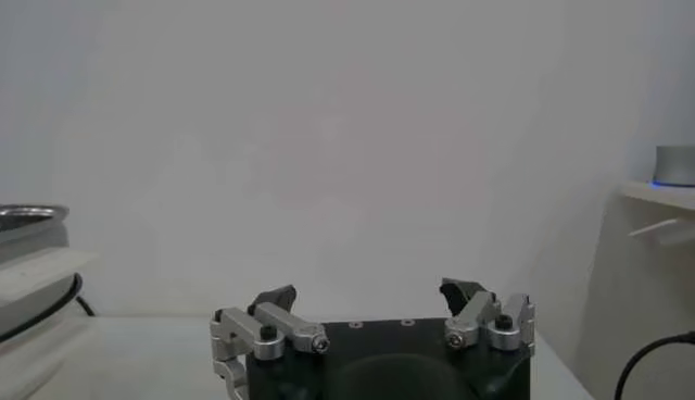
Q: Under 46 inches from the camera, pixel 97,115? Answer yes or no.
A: yes
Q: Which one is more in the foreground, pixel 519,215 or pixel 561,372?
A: Pixel 561,372 is closest.
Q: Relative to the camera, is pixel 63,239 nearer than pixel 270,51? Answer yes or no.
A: yes
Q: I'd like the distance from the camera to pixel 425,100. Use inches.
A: 19.7 inches or so.
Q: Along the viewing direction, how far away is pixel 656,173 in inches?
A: 17.5 inches from the camera.
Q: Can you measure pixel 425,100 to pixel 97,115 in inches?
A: Roughly 19.4 inches.
